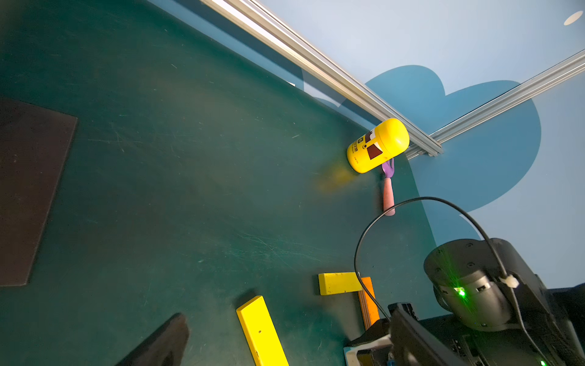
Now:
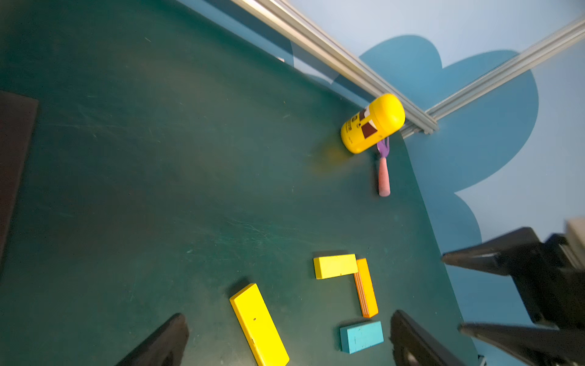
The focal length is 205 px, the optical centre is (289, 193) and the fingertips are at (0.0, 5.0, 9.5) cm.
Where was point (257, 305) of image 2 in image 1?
[263, 317]
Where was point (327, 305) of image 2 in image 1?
[331, 322]
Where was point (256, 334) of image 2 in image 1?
[260, 346]
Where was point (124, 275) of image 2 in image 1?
[139, 280]
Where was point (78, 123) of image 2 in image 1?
[109, 138]
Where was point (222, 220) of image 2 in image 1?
[233, 233]
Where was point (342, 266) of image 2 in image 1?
[346, 283]
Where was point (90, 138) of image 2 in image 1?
[118, 152]
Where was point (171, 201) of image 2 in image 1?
[186, 212]
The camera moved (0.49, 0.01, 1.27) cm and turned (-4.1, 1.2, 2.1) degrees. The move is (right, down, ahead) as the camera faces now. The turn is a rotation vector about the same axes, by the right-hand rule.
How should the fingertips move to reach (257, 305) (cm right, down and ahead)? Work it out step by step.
In image 1: (263, 317)
Lens distortion: small
With the camera's turn undone = (263, 317) rotated by (4.1, -1.2, -2.1) degrees = (264, 299)
Shift in x = 264 - 257 = 7 px, too small to triangulate
Estimated depth ≈ 22.3 cm
Right of the camera ≈ -3.4 cm
Down from the camera ≈ 11.3 cm
From the fingertips = (right, down, depth) - fingertips = (-3.4, 11.3, 22.3) - (0.0, 5.0, 9.5) = (-3.4, 6.3, 12.8) cm
Between the fingers? no
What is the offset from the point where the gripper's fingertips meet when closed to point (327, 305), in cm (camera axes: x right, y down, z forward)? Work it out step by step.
In image 1: (331, 322)
Lens distortion: small
With the camera's turn undone = (331, 322) rotated by (4.1, -1.2, -2.1) degrees = (329, 300)
Shift in y = 300 - 305 = -5 px, too small to triangulate
Estimated depth ≈ 29.5 cm
Right of the camera ≈ 5.5 cm
Down from the camera ≈ 15.0 cm
From the fingertips = (right, down, depth) - fingertips = (5.5, 15.0, 29.5) - (0.0, 5.0, 9.5) = (5.5, 10.0, 20.0) cm
Between the fingers? no
